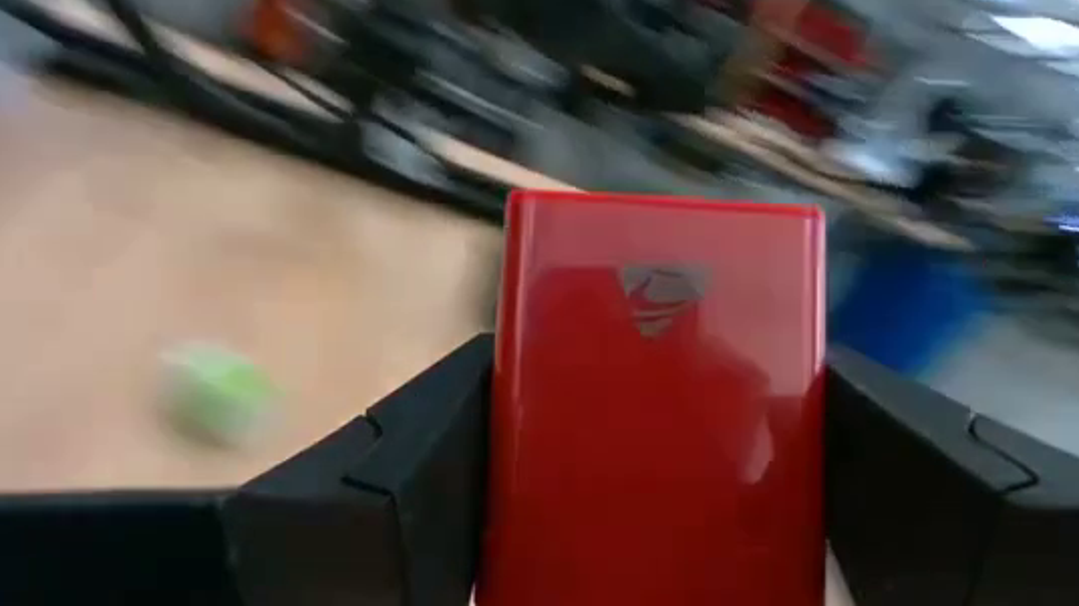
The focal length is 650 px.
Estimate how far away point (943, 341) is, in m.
3.142
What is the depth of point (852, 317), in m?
3.269
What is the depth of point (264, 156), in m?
0.565
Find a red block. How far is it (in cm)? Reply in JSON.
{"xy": [653, 512], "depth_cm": 8.1}
